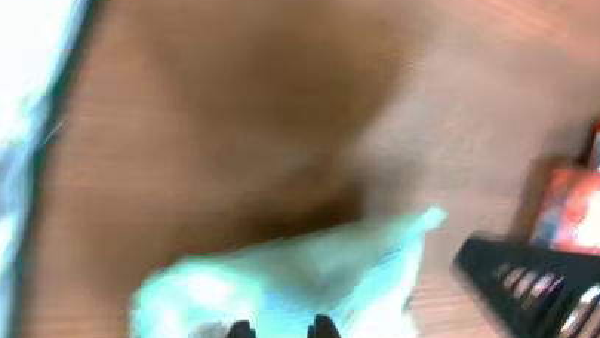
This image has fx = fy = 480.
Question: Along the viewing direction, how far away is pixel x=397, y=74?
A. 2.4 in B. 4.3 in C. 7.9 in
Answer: C. 7.9 in

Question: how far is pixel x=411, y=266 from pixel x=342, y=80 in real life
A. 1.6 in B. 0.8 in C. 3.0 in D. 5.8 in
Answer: C. 3.0 in

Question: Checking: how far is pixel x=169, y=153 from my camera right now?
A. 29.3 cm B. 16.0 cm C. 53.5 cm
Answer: B. 16.0 cm

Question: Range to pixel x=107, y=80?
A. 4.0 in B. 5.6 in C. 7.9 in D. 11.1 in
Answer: B. 5.6 in

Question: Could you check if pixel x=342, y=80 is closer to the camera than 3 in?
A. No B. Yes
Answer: A. No

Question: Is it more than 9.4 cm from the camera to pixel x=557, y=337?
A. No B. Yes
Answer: B. Yes

